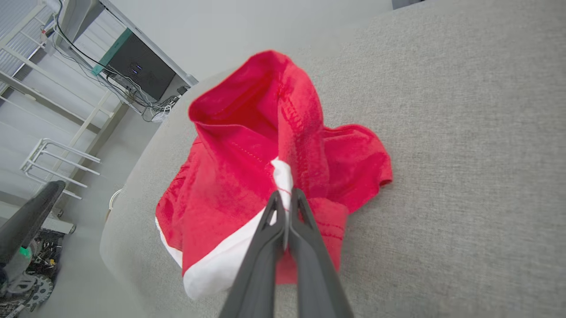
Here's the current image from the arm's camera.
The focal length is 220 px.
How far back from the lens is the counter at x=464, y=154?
Close to 14.8 cm.
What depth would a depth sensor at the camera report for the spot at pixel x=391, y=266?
Somewhere near 14.2 cm.
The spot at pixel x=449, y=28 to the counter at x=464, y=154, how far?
They're about 15.5 cm apart.
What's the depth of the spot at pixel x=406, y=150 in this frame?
The spot at pixel x=406, y=150 sits about 17.1 cm away.
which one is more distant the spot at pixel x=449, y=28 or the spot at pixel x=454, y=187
I'd go with the spot at pixel x=449, y=28.
